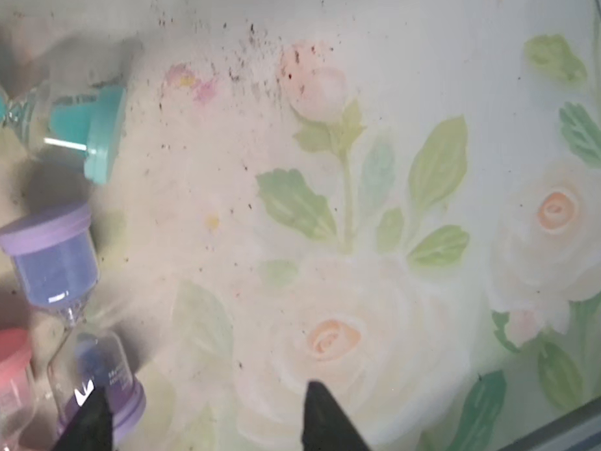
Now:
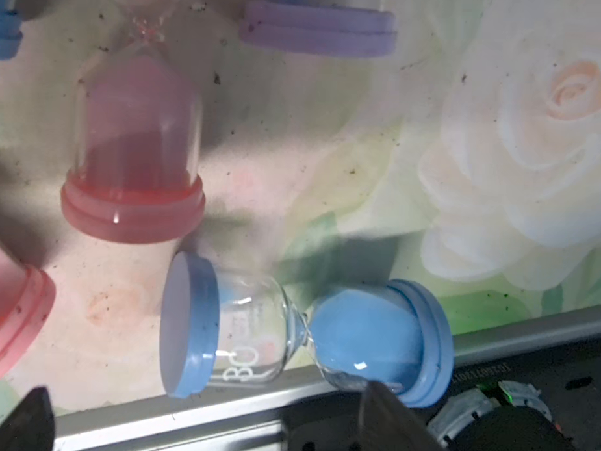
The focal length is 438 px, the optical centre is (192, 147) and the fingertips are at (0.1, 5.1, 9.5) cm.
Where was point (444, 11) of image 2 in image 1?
[204, 335]
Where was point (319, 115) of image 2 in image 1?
[150, 424]
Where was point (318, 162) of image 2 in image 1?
out of view
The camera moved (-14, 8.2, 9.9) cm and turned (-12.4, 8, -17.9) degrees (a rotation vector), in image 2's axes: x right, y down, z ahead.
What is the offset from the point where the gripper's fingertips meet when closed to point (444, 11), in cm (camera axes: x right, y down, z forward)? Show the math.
Same point in image 1: (204, 335)
Lens distortion: small
With the camera's turn undone = (204, 335) rotated by (12.4, -8, 17.9) degrees = (103, 220)
Parallax in x = 103 - 444 = -341 px
Pixels from centre = 103 - 192 = -89 px
Depth = (focal length * move right - pixels from centre * move ahead) / parallax = (438 * (-14) - (-89) * 9.9) / (-341) = (-6132 - (-881.1)) / (-341) = -5250.9 / (-341) = 15.4 cm
Right of the camera ~ 8.8 cm
Down from the camera ~ -4.5 cm
Offset = (right, down, depth) - fingertips = (8.8, -4.5, 15.4) - (0.1, 5.1, 9.5) = (8.7, -9.6, 5.9) cm
Would closing now pinch that exact spot? no
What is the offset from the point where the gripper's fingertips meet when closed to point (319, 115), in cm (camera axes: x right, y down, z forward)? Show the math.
Same point in image 1: (150, 424)
Lens distortion: small
With the camera's turn undone = (150, 424) rotated by (12.4, -8, 17.9) degrees = (31, 281)
Parallax in x = 31 - 319 = -288 px
Pixels from centre = 31 - 192 = -161 px
Depth = (focal length * move right - pixels from centre * move ahead) / parallax = (438 * (-14) - (-161) * 9.9) / (-288) = (-6132 - (-1593.9)) / (-288) = -4538.1 / (-288) = 15.8 cm
Right of the camera = (x - centre x) * depth / focal length = (319 - 192) * 15.8 / 438 = 4.6 cm
Down from the camera = (y - centre y) * depth / focal length = (115 - 147) * 15.8 / 438 = -1.2 cm
Offset = (right, down, depth) - fingertips = (4.6, -1.2, 15.8) - (0.1, 5.1, 9.5) = (4.5, -6.3, 6.3) cm
Would closing now pinch that exact spot? no
